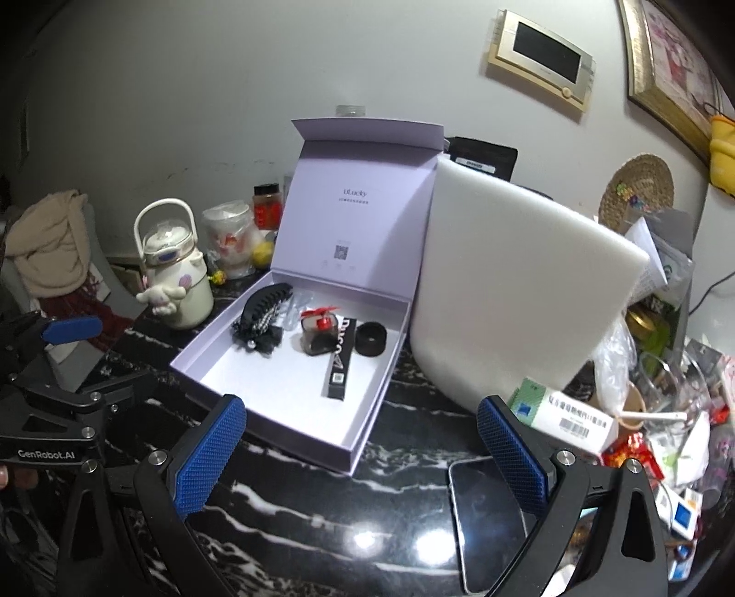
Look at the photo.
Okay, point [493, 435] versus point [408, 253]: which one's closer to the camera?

point [493, 435]

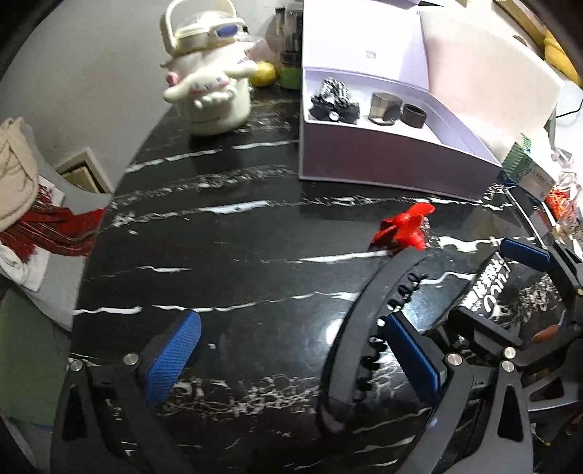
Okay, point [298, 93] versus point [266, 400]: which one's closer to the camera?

point [266, 400]

